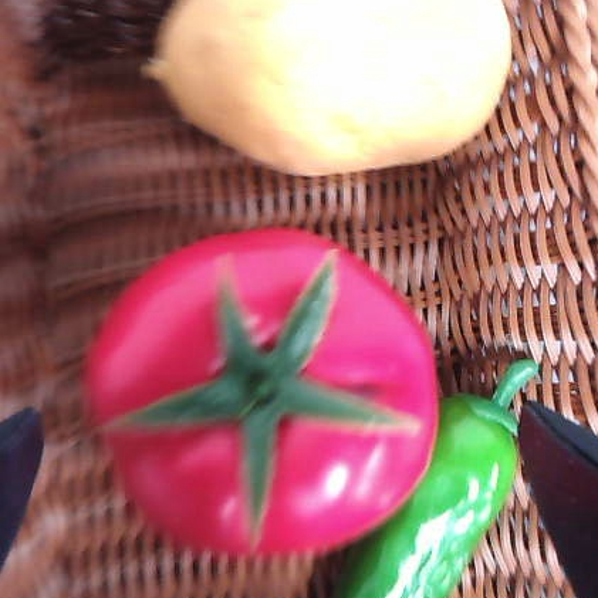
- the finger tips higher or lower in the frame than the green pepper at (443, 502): higher
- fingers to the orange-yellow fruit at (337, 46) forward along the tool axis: 5.5 cm
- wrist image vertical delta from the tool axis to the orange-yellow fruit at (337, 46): up 6.7 cm
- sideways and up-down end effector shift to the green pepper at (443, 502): right 4.3 cm / down 5.1 cm
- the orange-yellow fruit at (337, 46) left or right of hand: right
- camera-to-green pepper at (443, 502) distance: 17.6 cm
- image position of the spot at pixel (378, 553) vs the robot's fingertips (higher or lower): lower
